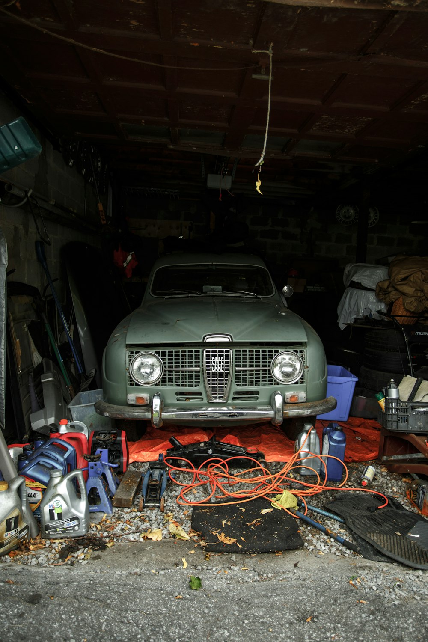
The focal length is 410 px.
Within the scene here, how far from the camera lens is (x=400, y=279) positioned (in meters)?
5.48

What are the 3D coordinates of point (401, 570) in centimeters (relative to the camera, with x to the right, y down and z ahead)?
(99, 132, 217)

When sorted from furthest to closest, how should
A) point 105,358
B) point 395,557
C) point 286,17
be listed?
point 105,358 > point 286,17 > point 395,557

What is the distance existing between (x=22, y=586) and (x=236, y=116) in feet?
14.3

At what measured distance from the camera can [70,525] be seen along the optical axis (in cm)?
238

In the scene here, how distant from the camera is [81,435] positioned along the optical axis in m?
2.92

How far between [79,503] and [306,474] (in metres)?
1.73

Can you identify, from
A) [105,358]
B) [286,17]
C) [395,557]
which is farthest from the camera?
[105,358]

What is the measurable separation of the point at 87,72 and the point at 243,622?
4152 mm

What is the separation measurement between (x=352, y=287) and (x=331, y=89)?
319cm

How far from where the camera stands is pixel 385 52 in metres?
3.09

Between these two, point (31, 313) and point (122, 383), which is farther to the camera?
point (31, 313)

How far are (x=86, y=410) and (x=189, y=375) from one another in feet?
3.88

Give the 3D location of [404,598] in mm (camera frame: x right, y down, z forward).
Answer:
(918, 1340, 1975)

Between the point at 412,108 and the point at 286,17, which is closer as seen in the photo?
the point at 286,17

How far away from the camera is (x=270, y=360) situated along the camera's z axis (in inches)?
129

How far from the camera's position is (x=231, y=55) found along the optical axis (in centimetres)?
323

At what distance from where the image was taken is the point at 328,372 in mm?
4816

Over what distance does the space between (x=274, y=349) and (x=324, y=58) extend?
2320 mm

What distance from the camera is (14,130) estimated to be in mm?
2893

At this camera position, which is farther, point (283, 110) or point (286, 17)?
point (283, 110)

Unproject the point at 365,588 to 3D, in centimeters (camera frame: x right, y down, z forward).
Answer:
(75, 133, 203)

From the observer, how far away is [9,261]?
3918 millimetres
